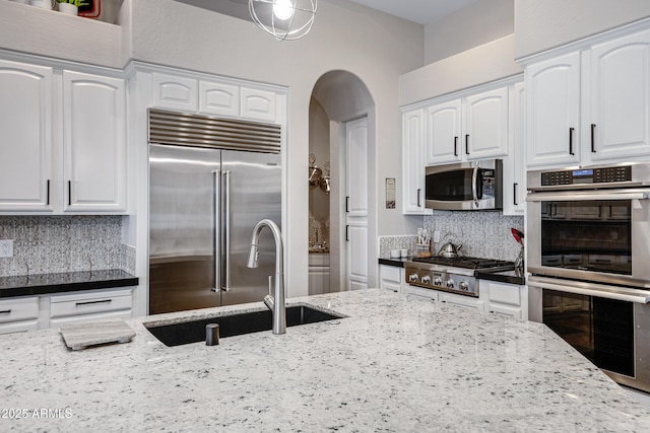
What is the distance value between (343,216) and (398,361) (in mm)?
3622

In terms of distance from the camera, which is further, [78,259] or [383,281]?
[383,281]

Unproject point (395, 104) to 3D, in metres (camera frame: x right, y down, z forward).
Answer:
(0.68, -1.08, 4.42)

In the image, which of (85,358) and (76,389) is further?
(85,358)

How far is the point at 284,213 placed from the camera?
3.76 meters

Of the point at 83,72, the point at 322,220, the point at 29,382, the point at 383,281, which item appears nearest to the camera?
the point at 29,382

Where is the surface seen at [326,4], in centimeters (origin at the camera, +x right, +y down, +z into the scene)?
(1, -184, 399)

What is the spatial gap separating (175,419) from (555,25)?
3.05m

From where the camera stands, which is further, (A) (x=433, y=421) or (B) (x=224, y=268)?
(B) (x=224, y=268)

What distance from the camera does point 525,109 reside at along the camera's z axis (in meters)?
3.07

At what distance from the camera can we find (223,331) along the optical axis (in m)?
1.92

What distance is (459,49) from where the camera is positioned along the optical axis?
14.4 feet

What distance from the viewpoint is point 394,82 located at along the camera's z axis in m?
4.43

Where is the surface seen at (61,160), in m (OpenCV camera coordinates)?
(-1.78, -0.38, 3.09)

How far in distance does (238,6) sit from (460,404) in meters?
3.88

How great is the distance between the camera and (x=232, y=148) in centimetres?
347

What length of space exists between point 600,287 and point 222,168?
257 centimetres

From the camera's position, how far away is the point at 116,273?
10.9 feet

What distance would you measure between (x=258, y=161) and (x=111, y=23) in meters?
1.53

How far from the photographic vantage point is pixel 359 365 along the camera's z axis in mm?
1279

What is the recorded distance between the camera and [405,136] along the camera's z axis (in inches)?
174

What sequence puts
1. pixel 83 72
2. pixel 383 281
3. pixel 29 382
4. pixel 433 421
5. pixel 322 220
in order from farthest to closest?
pixel 322 220 → pixel 383 281 → pixel 83 72 → pixel 29 382 → pixel 433 421

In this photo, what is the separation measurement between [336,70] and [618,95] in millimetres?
2229
